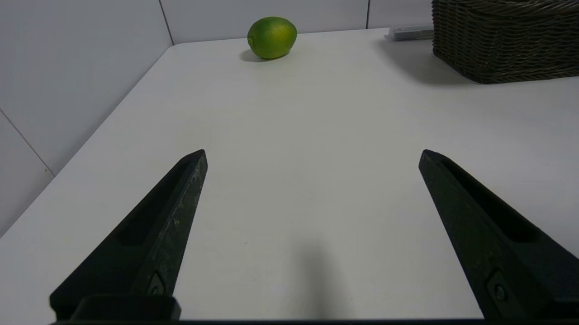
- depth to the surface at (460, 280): 0.186 meters
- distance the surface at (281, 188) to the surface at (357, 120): 0.136 meters
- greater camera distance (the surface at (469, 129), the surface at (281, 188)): the surface at (469, 129)
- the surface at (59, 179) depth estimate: 0.295 meters
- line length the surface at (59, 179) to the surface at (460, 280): 0.365 meters
